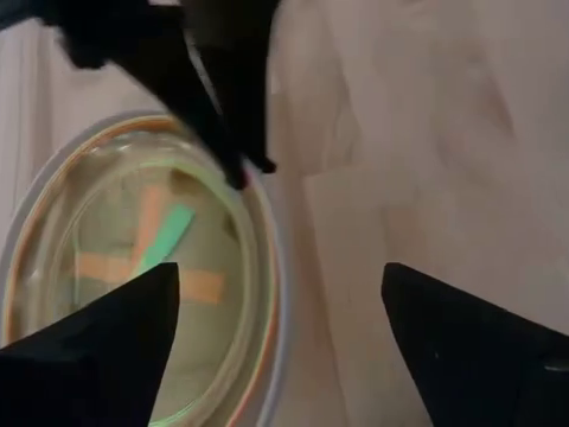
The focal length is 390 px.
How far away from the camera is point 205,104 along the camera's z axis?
0.423 feet

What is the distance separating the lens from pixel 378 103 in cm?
29.2

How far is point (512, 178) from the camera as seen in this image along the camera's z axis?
0.254 m

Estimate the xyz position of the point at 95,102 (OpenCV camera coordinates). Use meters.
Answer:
(-0.196, -0.115, 0.383)

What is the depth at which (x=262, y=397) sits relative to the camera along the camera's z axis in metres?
0.132

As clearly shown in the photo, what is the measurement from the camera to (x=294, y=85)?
31.7 centimetres

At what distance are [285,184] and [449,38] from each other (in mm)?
160

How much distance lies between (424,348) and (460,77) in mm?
246

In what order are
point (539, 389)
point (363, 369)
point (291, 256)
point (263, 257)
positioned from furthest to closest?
1. point (291, 256)
2. point (363, 369)
3. point (263, 257)
4. point (539, 389)

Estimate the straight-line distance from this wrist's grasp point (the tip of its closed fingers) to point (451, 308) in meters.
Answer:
0.044

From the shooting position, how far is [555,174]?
0.813 ft

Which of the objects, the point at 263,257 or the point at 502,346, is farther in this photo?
the point at 263,257

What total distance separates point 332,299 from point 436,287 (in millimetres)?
181

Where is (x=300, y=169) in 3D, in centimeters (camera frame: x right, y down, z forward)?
(1.2, -3.4, 29.7)

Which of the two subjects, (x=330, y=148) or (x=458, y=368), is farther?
(x=330, y=148)

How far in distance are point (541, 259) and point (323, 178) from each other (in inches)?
5.71

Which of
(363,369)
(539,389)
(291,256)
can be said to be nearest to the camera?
(539,389)

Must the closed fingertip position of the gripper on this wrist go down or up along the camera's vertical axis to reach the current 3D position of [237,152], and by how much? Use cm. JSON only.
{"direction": "up", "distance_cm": 4.4}

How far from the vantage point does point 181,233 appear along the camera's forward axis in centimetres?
16.6

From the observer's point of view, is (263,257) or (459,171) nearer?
(263,257)

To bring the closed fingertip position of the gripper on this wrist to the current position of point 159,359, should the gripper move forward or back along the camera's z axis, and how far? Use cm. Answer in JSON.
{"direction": "back", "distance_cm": 2.4}

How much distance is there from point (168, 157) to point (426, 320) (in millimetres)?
129

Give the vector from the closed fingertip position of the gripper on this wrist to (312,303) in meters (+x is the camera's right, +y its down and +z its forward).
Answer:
(0.017, 0.043, 0.161)

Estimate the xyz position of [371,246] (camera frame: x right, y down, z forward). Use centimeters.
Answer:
(5.9, 2.2, 26.9)

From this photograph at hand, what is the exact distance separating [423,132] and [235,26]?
193 mm

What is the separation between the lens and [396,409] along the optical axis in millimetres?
240

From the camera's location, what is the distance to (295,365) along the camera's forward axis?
26.3cm
